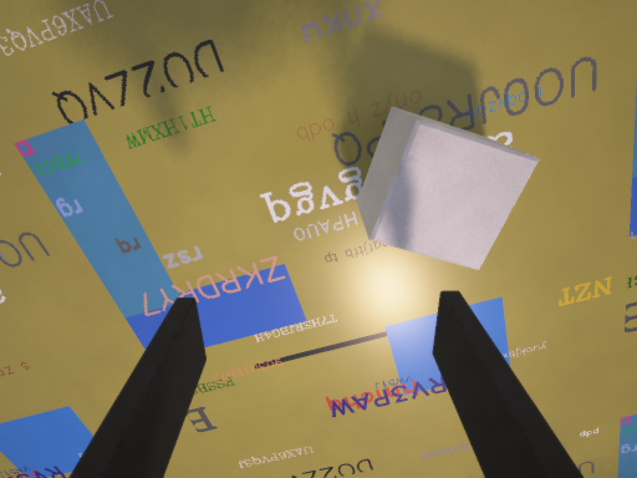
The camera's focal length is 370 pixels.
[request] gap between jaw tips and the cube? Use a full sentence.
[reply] Distance from the claw tips to the cube is estimated at 62 millimetres.
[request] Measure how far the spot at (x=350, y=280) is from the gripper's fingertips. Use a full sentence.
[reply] From the fingertips, the distance to the spot at (x=350, y=280) comes to 82 millimetres.
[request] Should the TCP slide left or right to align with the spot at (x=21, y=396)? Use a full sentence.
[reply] Relative to the gripper, the spot at (x=21, y=396) is on the left.
